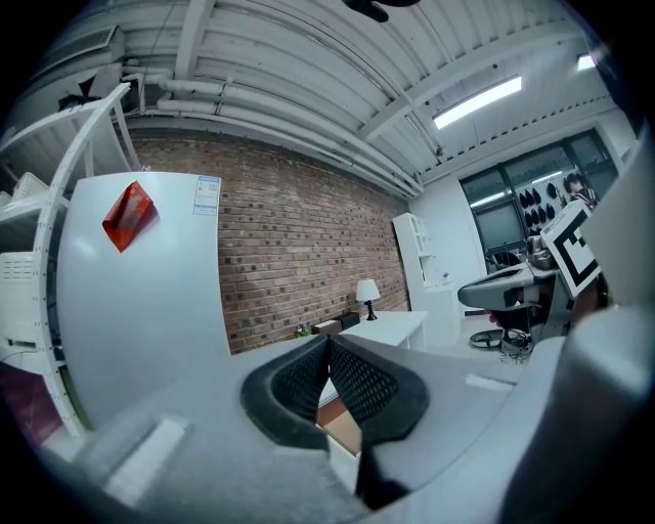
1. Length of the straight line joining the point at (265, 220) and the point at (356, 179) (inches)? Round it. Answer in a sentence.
In the real scene, the point at (265, 220) and the point at (356, 179) are separated by 60 in, point to point.
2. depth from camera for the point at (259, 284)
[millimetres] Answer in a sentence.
Measured from the camera, the point at (259, 284) is 1003 mm away.
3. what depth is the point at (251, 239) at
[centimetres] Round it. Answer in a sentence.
The estimated depth of the point at (251, 239) from the camera is 103 cm.
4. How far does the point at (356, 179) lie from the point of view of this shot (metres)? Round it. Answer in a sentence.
The point at (356, 179) lies at roughly 2.03 m from the camera.
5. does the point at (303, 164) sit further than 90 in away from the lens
No
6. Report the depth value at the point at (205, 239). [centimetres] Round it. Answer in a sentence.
The point at (205, 239) sits 35 cm from the camera.
